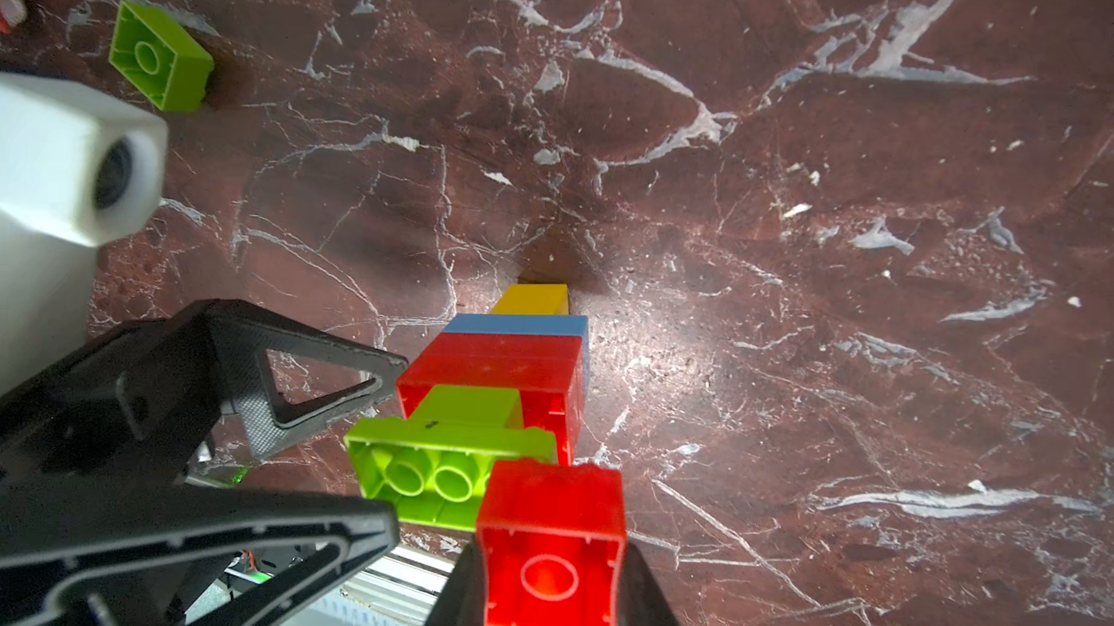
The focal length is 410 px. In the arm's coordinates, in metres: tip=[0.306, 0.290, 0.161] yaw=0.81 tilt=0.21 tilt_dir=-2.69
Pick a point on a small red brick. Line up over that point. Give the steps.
Small red brick: at (552, 527)
Going straight down, the gripper lands at: (551, 562)
Error right in the image ~ 0.001 m
Error up in the image ~ 0.013 m
Image right, in the arm's axes = (cos(yaw), sin(yaw)) = (cos(0.81), sin(0.81)) = (0.689, 0.724)
Image up, in the arm's axes = (-sin(yaw), cos(yaw)) = (-0.724, 0.689)
Move = error right * image right + error up * image up = 0.001 * (0.689, 0.724) + 0.013 * (-0.724, 0.689) = (-0.009, 0.010) m
Target = tip + move = (0.306, 0.290) + (-0.009, 0.010) = (0.297, 0.300) m
Length of the move = sqrt((-0.009)**2 + 0.010**2) = 0.013 m
Lined up to begin with (within 0.02 m)? 0.013 < 0.02, so yes
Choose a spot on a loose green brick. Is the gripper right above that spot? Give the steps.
Loose green brick: at (159, 54)
Going straight down, the gripper lands at: (551, 562)
Error right in the image ~ -0.224 m
Error up in the image ~ 0.121 m
Image right, in the arm's axes = (cos(yaw), sin(yaw)) = (cos(0.81), sin(0.81)) = (0.689, 0.724)
Image up, in the arm's axes = (-sin(yaw), cos(yaw)) = (-0.724, 0.689)
Move = error right * image right + error up * image up = -0.224 * (0.689, 0.724) + 0.121 * (-0.724, 0.689) = (-0.242, -0.079) m
Target = tip + move = (0.306, 0.290) + (-0.242, -0.079) = (0.064, 0.211) m
Length of the move = sqrt((-0.242)**2 + (-0.079)**2) = 0.255 m
Lined up (within 0.02 m)? 0.255 >= 0.02, so no
